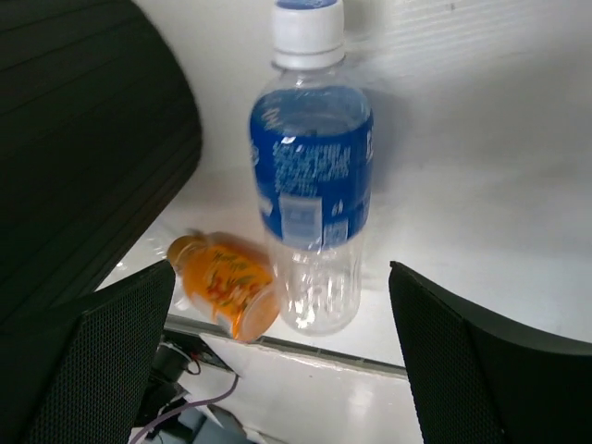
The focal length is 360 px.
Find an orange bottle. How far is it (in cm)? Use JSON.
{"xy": [227, 281], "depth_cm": 30.3}
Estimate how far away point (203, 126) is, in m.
0.250
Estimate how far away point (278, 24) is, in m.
0.141
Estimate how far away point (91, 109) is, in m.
0.179
